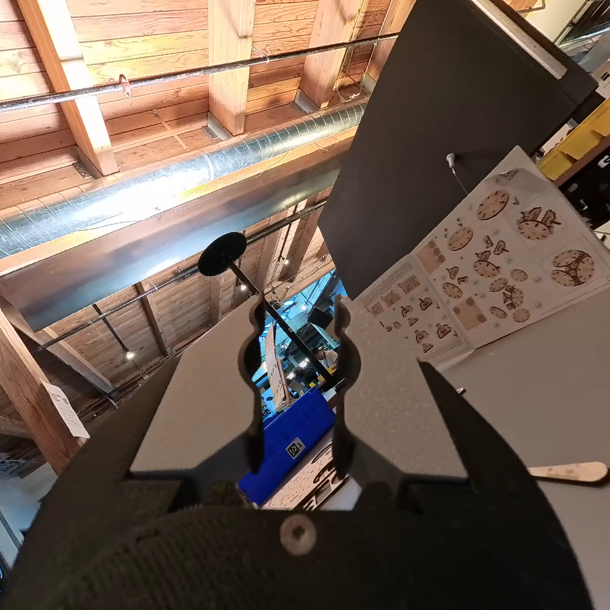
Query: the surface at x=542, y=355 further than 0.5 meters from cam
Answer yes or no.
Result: no
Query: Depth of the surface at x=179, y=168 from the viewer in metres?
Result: 2.42
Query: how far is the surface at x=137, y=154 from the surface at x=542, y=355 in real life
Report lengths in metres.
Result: 3.35
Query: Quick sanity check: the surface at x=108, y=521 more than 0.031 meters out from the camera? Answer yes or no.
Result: yes
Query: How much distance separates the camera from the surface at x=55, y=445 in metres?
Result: 1.66
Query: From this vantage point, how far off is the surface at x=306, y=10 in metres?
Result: 3.12
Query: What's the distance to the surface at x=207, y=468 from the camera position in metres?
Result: 0.06
